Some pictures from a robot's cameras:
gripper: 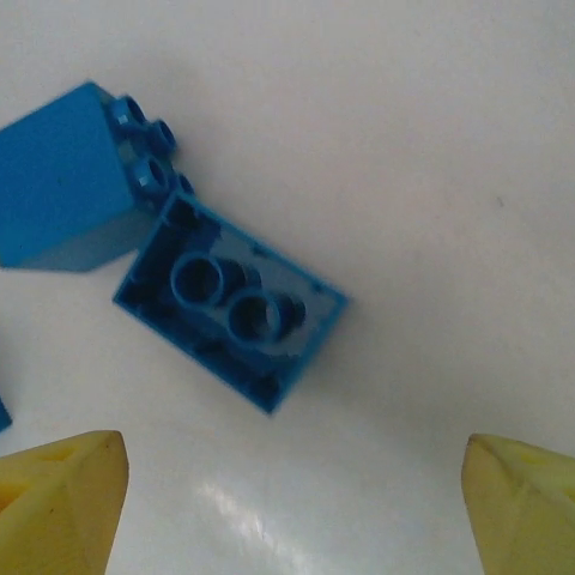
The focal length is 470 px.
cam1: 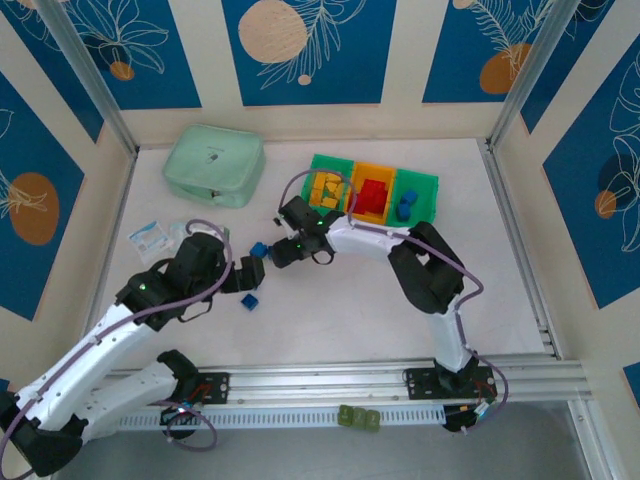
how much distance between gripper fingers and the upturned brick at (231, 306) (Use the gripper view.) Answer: 0.035 m
